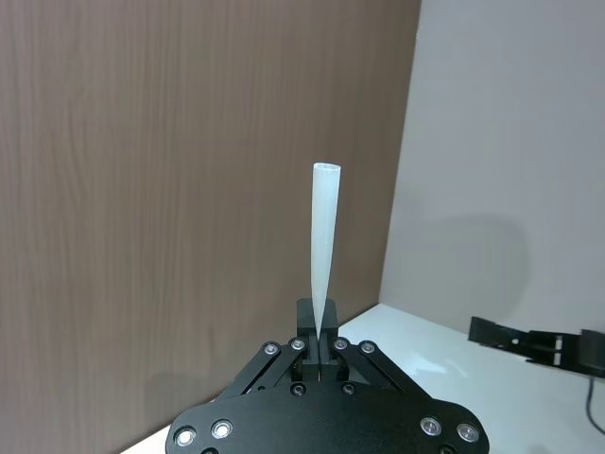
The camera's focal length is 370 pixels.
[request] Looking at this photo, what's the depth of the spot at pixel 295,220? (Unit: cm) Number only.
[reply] 58.3
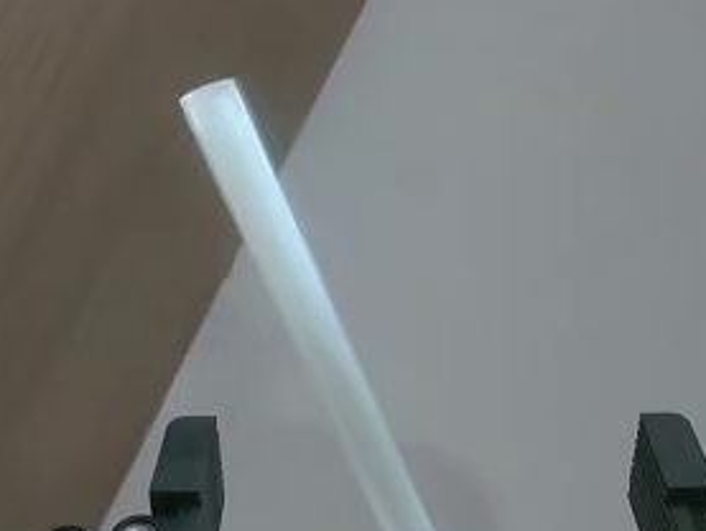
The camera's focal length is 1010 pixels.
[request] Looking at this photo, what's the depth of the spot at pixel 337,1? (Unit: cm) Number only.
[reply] 75.0
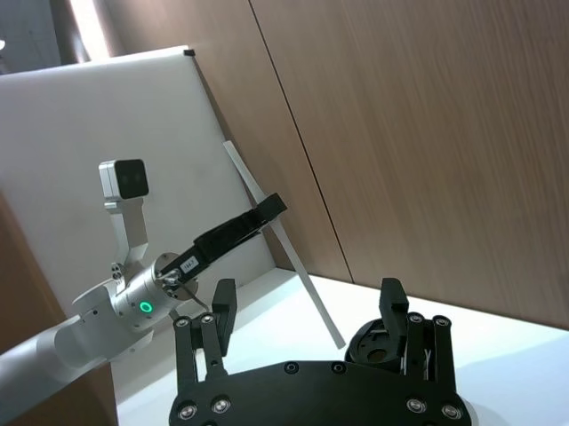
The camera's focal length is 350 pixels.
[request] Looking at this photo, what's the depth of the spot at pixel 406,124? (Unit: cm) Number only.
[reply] 49.0
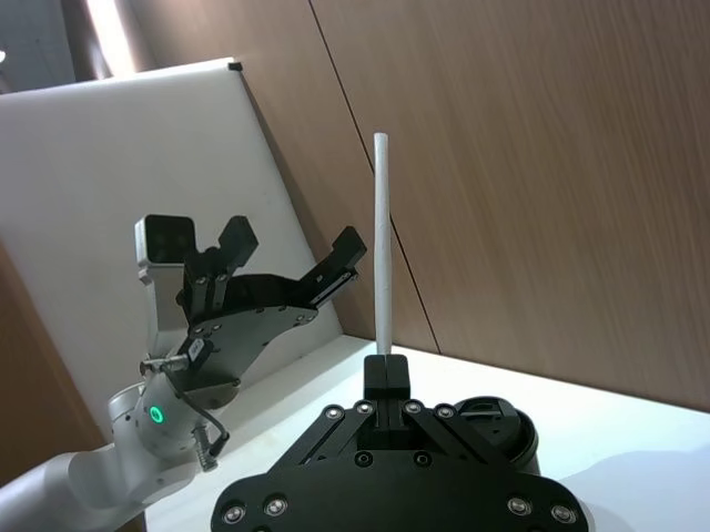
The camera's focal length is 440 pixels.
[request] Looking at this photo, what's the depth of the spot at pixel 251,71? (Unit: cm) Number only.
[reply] 91.8
